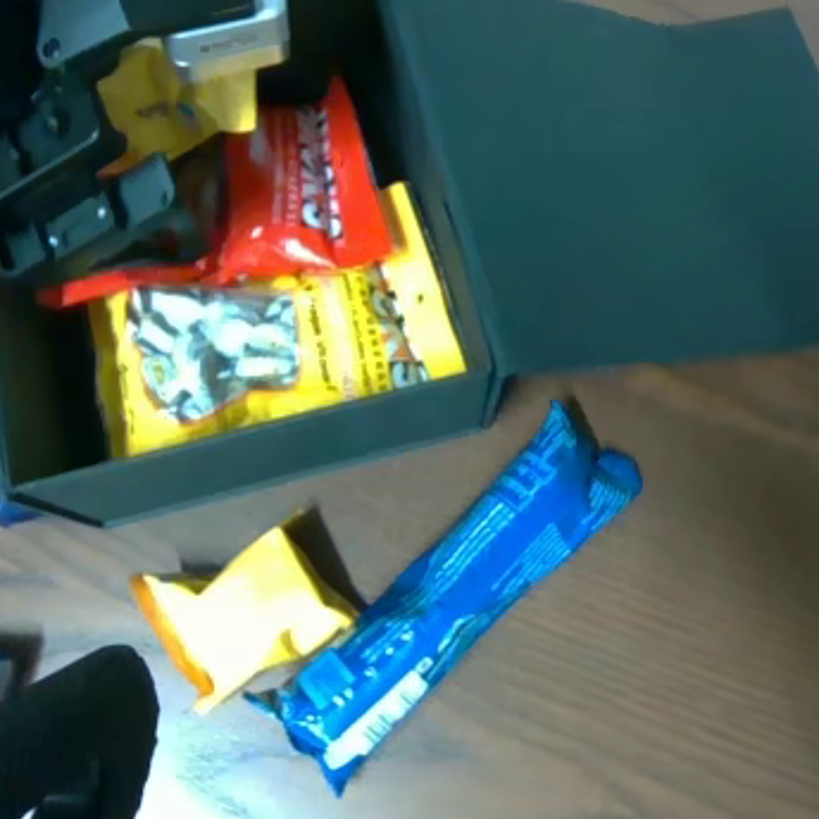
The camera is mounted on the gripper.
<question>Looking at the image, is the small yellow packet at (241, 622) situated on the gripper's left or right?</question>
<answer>left</answer>
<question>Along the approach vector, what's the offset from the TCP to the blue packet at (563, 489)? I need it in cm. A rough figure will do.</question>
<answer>about 20 centimeters</answer>
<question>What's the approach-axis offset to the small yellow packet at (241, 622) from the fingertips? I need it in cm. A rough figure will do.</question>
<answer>about 17 centimeters</answer>
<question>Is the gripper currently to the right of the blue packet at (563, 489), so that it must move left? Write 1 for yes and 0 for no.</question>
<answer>0</answer>
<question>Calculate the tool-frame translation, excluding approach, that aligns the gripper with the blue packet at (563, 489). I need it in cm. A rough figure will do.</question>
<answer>right: 2 centimeters / down: 8 centimeters</answer>
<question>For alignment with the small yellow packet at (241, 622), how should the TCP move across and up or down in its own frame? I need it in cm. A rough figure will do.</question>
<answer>left: 11 centimeters / down: 13 centimeters</answer>
